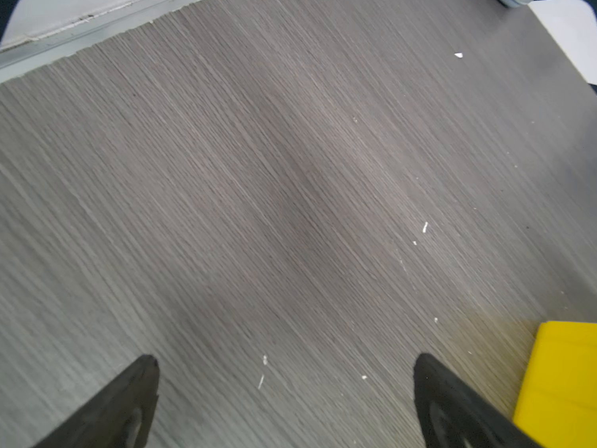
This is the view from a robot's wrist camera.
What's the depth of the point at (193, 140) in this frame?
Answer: 16.9 cm
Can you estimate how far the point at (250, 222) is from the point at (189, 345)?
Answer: 7.5 cm
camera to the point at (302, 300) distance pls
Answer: 17.1 cm
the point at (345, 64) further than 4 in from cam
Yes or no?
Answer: yes
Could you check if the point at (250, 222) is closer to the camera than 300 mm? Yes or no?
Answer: yes
